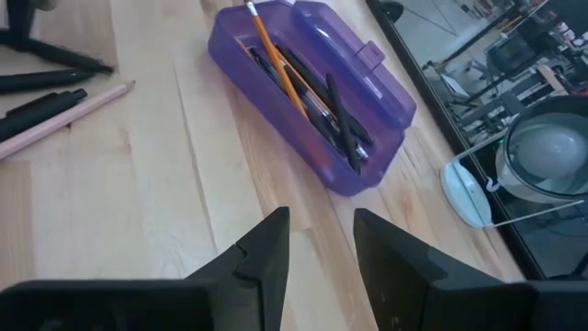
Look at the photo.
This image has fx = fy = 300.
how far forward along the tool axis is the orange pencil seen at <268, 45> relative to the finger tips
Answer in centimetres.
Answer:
Looks like 21.6 centimetres.
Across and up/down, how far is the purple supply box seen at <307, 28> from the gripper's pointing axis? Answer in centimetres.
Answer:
Move 0.4 centimetres right and 8.8 centimetres up.
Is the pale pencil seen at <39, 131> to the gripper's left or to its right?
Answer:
That's left.
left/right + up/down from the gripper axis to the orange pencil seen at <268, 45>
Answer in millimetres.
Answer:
It's 37 millimetres left and 65 millimetres up.
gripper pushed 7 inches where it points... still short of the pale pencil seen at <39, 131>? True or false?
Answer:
false
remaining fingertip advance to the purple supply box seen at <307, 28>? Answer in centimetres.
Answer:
30.1 centimetres more.
